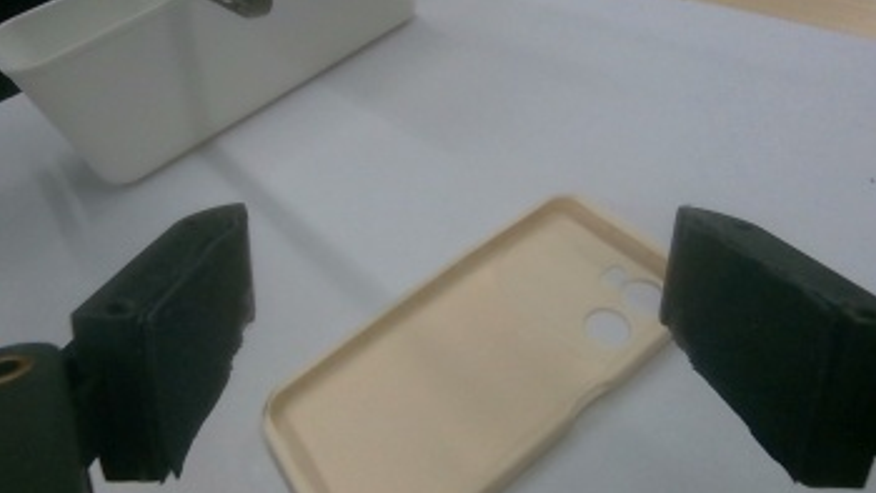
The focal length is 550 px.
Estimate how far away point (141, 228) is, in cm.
31.8
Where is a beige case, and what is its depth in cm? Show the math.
Position in the image: (429, 409)
Edges: (419, 291), (536, 453)
Span in pixels = √((536 − 419)² + (453 − 291)²) = 200 px
Actual span ≈ 8.0 cm
Depth = focal length × actual span ÷ span in pixels = 550 × 8.0 ÷ 200 = 22.0 cm
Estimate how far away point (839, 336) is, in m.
0.062
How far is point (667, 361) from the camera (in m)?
0.200
